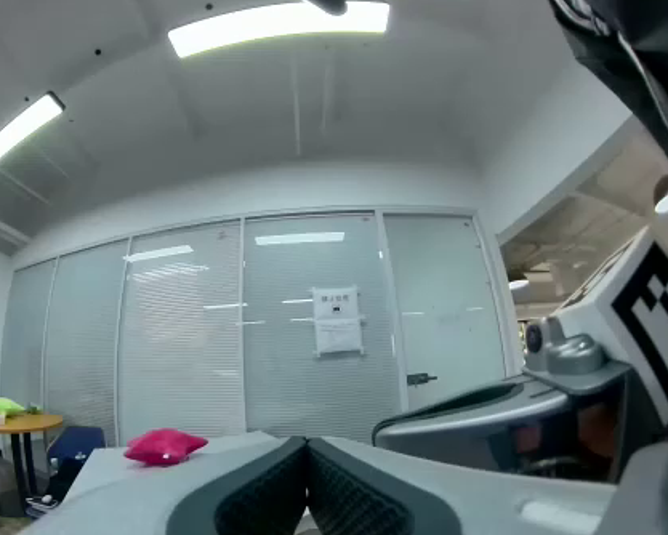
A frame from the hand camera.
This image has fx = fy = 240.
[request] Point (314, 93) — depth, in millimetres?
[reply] 2369
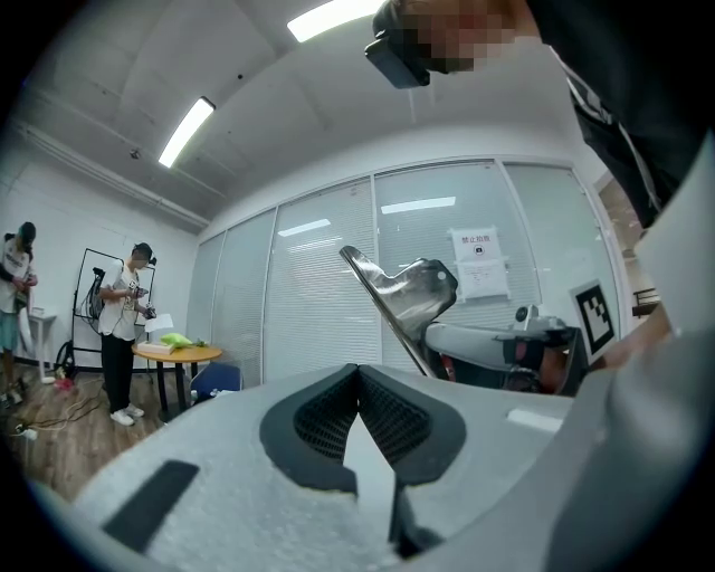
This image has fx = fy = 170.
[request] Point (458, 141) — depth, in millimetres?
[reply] 1188
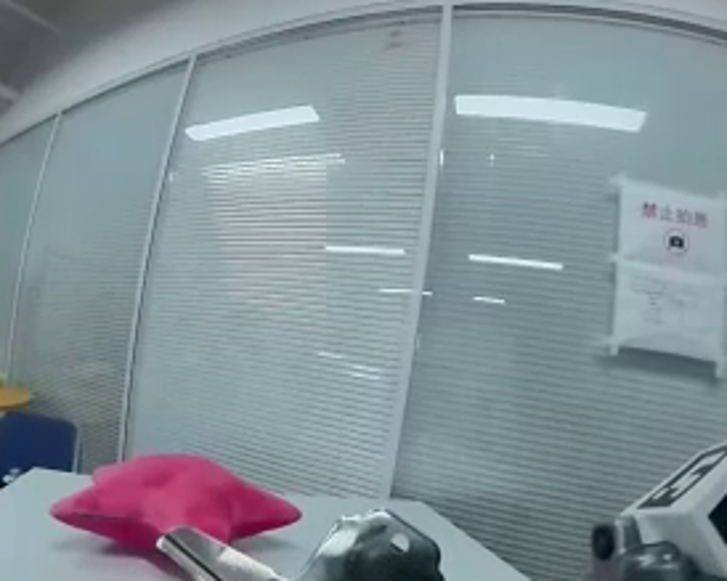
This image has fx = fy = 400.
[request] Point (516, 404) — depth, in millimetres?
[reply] 1029
